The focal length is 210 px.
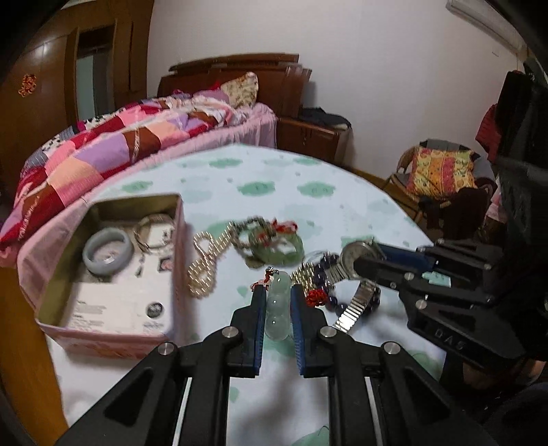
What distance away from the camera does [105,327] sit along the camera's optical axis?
0.457ft

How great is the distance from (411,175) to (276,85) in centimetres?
130.6

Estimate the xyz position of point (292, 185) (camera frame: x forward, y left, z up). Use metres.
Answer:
(0.378, -0.030, 0.094)

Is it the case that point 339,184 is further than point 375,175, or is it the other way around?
point 375,175

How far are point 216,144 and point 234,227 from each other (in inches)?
39.81

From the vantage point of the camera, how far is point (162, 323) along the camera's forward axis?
16.4 centimetres

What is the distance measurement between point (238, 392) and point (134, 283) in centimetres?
15.6

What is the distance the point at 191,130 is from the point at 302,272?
1143 mm

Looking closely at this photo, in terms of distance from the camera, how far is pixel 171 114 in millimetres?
1024

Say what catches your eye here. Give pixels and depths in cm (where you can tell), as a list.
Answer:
- jade pendant (278, 305): 11.7 cm
- dark beads (331, 302): 20.2 cm
- tin (178, 240)

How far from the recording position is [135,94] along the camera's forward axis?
217.1 centimetres

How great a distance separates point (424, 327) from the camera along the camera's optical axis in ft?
0.285

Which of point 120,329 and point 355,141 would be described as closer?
point 120,329

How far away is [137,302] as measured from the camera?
0.174 meters

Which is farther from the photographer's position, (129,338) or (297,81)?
(297,81)

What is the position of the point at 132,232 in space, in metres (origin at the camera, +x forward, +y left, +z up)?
(0.246, 0.201, 0.006)

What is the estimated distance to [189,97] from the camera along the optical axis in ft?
5.288

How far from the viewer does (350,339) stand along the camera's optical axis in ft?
0.236
